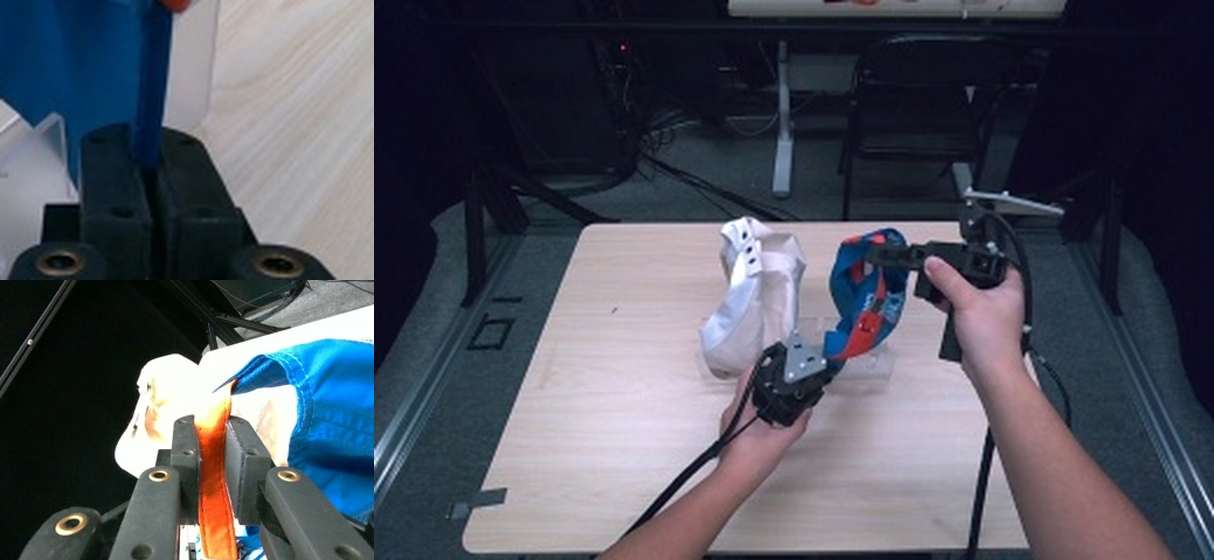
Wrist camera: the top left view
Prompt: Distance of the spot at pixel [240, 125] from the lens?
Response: 9.9 in

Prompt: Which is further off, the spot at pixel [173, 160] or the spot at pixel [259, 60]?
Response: The spot at pixel [259, 60]

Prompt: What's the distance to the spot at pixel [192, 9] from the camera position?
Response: 7.8 in

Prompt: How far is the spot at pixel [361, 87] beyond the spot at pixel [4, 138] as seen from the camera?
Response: 1.4 in

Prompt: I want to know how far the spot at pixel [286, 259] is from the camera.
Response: 3.1 in

